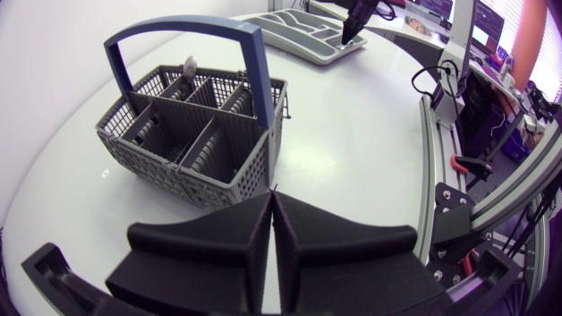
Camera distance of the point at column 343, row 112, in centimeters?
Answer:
About 37.5 cm.
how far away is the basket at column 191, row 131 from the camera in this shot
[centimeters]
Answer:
I'd estimate 24.0 cm.
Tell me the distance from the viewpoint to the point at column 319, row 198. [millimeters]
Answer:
The camera is 272 mm from the point at column 319, row 198.
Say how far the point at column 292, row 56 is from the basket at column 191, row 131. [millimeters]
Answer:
It comes to 385 mm.
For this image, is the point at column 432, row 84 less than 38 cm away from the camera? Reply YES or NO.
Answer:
NO.
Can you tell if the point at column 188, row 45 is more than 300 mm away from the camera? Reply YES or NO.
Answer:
YES.
